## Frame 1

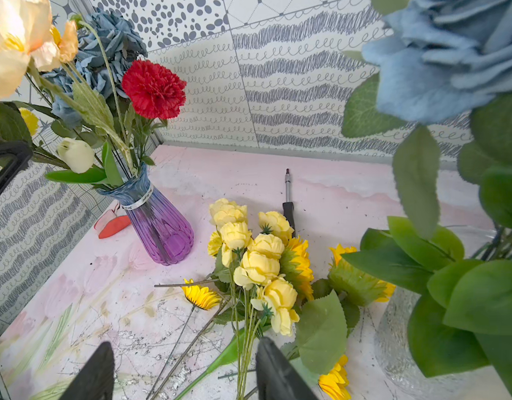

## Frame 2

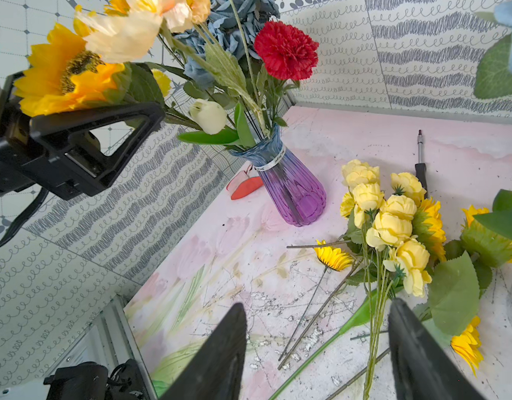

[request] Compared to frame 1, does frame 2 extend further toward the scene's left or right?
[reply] left
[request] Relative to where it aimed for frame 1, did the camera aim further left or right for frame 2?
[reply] left
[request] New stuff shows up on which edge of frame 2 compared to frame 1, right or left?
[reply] left
